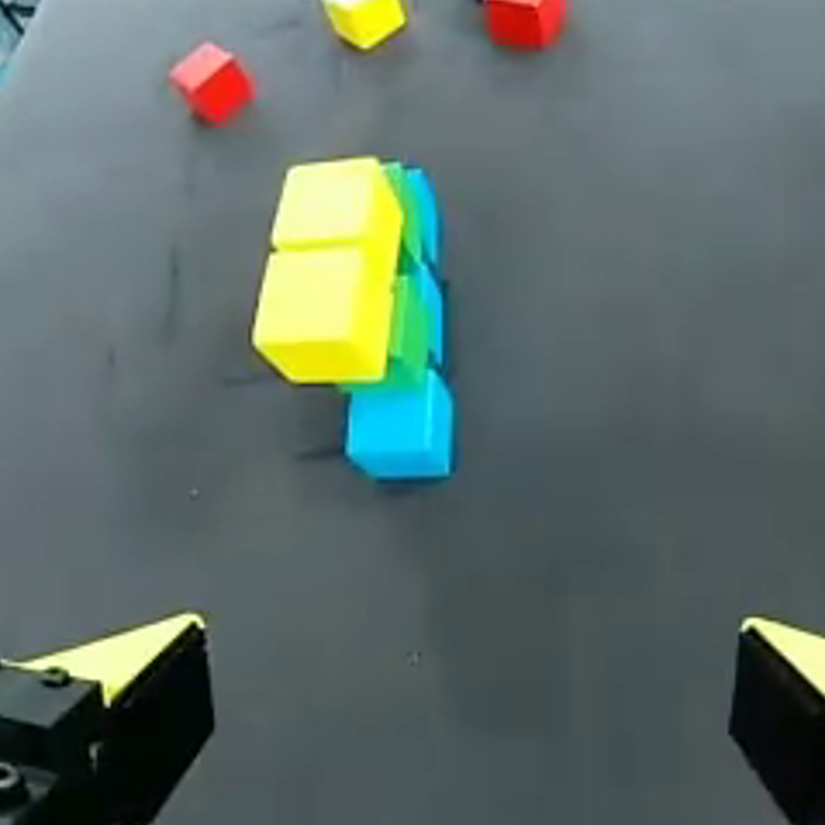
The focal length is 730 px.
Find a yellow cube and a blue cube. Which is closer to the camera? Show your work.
Yellow cube: pixel (322, 298), depth ≈ 19.9 cm
Blue cube: pixel (402, 419), depth ≈ 24.2 cm
Compare the depths: 19.9 < 24.2
Closer to the camera: yellow cube
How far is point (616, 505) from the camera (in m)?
0.247
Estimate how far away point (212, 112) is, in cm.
36.2
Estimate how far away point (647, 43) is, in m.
0.336
